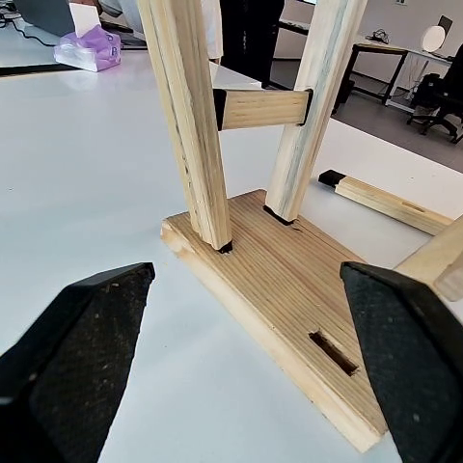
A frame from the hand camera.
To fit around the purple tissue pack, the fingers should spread seven centimetres.
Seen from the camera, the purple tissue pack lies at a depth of sixty centimetres.
